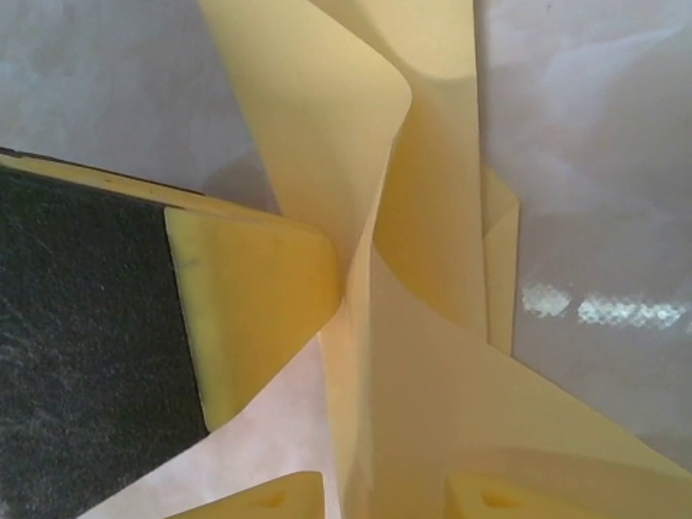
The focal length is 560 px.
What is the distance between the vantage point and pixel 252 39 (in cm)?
14.4

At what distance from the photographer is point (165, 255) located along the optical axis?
3.09 inches

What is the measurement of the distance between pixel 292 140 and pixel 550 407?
3.24 inches

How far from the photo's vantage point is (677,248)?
0.084 meters

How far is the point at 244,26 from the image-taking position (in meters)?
0.146

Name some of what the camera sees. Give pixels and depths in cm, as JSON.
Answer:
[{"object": "sheet", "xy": [425, 111], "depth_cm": 10.9}]

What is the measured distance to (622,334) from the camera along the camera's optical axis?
88mm

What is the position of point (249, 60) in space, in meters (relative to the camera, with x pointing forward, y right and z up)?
(0.144, -0.024, 0.050)

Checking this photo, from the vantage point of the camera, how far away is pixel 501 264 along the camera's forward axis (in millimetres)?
101

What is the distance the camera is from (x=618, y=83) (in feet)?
0.296

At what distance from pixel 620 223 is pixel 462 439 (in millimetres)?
46

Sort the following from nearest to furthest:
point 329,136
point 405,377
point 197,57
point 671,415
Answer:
point 671,415 < point 405,377 < point 329,136 < point 197,57

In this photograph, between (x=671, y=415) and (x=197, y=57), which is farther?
(x=197, y=57)

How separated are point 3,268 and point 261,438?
84mm

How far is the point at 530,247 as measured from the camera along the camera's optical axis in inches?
3.86

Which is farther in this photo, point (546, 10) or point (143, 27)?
point (143, 27)

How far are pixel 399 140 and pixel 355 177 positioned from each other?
0.044ft

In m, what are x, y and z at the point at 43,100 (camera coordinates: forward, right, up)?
(0.211, -0.109, 0.057)
